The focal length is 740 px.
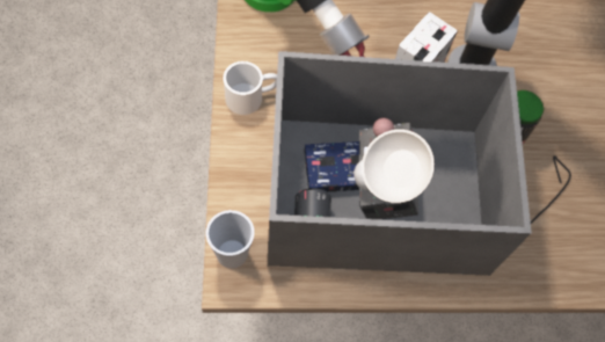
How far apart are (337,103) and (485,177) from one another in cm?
30.3

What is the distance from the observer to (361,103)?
134.8 centimetres

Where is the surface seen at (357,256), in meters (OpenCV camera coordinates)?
(0.093, 0.144, 1.236)

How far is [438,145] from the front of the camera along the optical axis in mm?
1413

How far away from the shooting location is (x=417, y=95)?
1.315 meters

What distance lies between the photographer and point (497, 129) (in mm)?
1280

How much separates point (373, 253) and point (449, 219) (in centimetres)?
20.6

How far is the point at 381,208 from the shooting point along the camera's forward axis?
1.249m

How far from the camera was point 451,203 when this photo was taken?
4.471ft

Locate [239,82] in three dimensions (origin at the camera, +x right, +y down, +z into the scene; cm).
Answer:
(-12.2, -17.1, 143.9)

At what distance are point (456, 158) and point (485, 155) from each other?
6.9cm

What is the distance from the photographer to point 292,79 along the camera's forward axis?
1.282 meters

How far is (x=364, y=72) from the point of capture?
4.111 feet

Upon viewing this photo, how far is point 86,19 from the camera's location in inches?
99.30

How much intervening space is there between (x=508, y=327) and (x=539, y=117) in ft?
3.324

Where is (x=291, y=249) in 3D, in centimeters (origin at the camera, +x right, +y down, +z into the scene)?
(-1.8, 13.0, 121.4)
